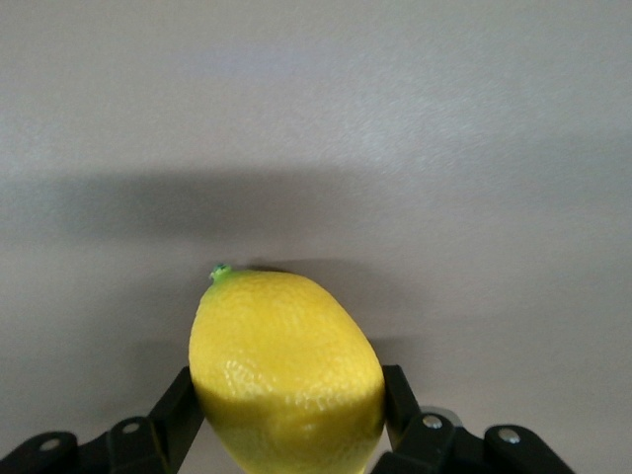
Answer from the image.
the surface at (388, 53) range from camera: 14cm
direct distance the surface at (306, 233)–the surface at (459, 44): 9cm
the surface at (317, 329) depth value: 12cm
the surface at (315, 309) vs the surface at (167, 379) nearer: the surface at (315, 309)
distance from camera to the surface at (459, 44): 14cm
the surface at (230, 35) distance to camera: 13cm
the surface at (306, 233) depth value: 15cm
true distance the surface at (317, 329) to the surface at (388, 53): 10cm
